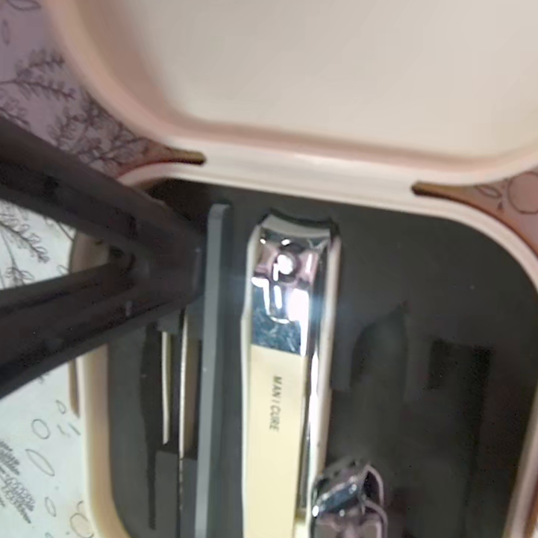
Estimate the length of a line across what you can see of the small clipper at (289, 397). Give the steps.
Actual size ~ 1.9 cm
Endpoints: (244, 394), (329, 400)
Size in pixels = sqrt((329 - 244)**2 + (400 - 394)**2) = 85 px
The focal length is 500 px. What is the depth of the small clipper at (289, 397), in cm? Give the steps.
Distance from the camera = focal length * actual size / size in pixels = 500 * 1.9 / 85 = 11.2 cm
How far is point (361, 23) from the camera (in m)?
0.087
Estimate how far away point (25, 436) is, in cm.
15.7
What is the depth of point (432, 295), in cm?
10.5
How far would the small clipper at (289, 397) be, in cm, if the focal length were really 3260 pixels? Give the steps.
Distance from the camera = focal length * actual size / size in pixels = 3260 * 1.9 / 85 = 72.9 cm
